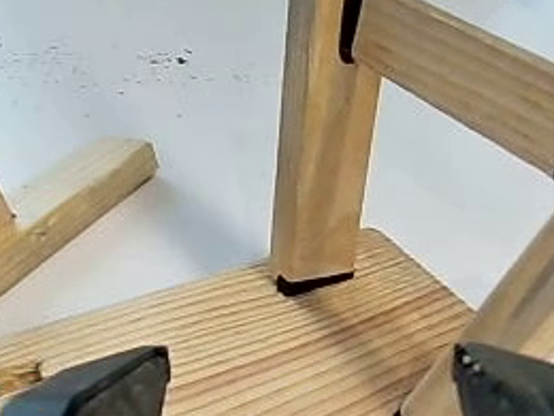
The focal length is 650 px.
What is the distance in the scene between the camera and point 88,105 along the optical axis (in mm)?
443

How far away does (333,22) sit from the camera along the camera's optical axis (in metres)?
0.232

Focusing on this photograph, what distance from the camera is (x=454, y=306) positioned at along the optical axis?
26.1 centimetres

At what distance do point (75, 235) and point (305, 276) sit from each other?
0.125m

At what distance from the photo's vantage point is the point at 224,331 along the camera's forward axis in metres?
0.243

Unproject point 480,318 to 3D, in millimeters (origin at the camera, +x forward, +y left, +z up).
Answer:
(181, -59, -32)

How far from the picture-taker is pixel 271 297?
0.862 feet

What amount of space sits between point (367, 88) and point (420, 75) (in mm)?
31

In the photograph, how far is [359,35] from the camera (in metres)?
0.231

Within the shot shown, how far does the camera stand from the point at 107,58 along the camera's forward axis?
1.663 ft

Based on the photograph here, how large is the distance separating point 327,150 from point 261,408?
0.323ft

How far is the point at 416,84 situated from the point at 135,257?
0.161 m

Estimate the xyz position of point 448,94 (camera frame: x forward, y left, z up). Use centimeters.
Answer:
(21.0, -5.4, 3.5)

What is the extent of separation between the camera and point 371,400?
0.215 metres

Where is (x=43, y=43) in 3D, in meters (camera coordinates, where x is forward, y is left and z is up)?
(0.524, 0.169, 0.116)

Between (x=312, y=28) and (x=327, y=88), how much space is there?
0.020 m

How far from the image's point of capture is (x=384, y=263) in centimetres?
28.5
